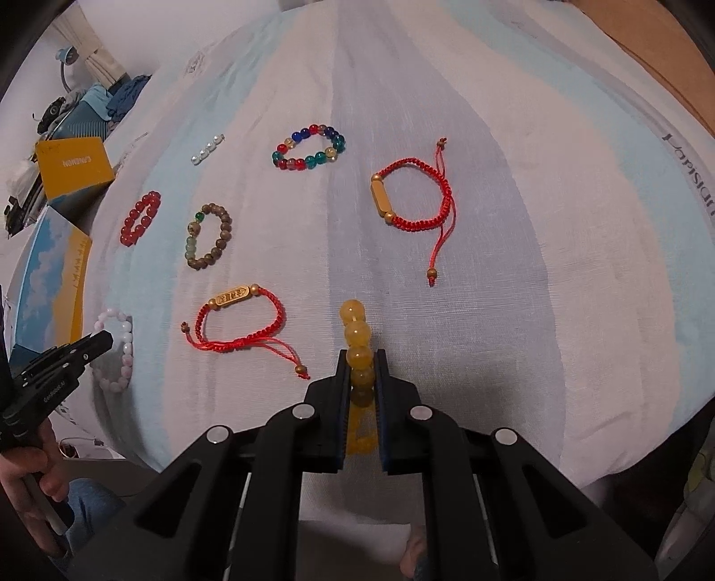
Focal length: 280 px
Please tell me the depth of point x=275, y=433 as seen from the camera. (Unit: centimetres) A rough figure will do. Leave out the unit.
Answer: 6
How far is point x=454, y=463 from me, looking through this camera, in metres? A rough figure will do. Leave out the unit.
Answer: 0.05
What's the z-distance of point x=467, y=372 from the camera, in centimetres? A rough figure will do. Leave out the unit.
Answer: 15
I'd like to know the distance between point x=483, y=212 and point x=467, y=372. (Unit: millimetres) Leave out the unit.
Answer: 110
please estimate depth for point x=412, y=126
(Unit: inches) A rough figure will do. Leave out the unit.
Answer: 9
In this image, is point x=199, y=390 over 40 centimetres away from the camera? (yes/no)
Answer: no
